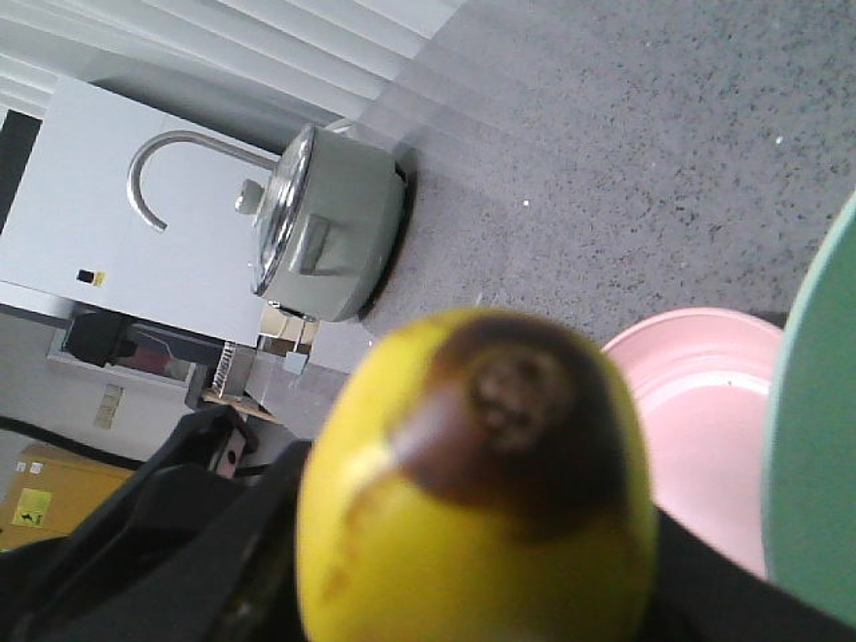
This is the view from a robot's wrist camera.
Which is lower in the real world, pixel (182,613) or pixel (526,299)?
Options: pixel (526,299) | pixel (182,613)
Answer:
pixel (526,299)
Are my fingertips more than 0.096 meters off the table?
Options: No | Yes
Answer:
Yes
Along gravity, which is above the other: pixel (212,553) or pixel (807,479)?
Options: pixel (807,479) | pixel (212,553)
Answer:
pixel (212,553)
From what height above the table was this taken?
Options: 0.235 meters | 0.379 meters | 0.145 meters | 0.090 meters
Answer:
0.235 meters
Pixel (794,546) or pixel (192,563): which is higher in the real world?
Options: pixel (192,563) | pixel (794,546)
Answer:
pixel (192,563)
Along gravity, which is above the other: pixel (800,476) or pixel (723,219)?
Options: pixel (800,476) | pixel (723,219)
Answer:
pixel (800,476)
